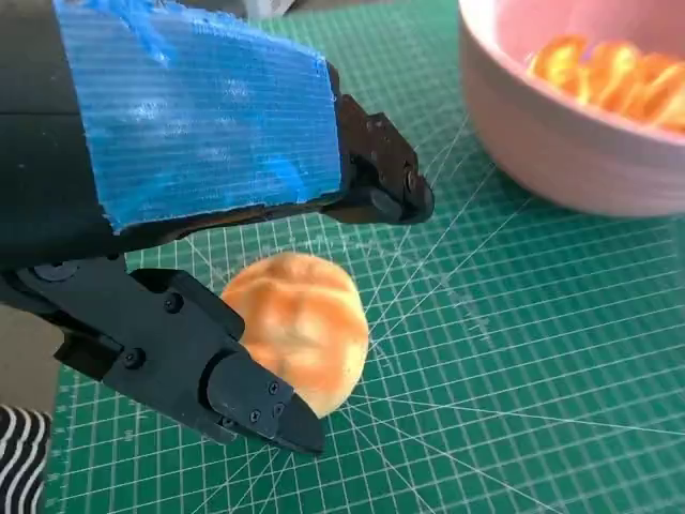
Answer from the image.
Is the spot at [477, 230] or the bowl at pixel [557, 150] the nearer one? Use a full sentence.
The spot at [477, 230] and the bowl at pixel [557, 150] differ in depth, and the closer of them is the bowl at pixel [557, 150].
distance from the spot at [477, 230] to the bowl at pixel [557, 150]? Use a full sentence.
The straight-line distance between the spot at [477, 230] and the bowl at pixel [557, 150] is 0.071 metres.
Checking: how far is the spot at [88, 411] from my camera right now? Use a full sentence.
From the look of it, the spot at [88, 411] is 0.193 metres from the camera.
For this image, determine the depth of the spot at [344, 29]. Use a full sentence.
The camera is separated from the spot at [344, 29] by 0.374 metres.
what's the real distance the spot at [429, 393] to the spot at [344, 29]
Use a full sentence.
The Euclidean distance from the spot at [429, 393] to the spot at [344, 29] measures 0.324 metres.
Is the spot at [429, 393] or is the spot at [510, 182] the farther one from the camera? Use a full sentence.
Between the spot at [510, 182] and the spot at [429, 393], the one that lies farther from the camera is the spot at [510, 182].
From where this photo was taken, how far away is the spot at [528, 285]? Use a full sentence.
The z-distance from the camera to the spot at [528, 285] is 0.229 metres.
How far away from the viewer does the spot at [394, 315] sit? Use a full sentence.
From the viewpoint of this photo, the spot at [394, 315] is 0.220 metres away.
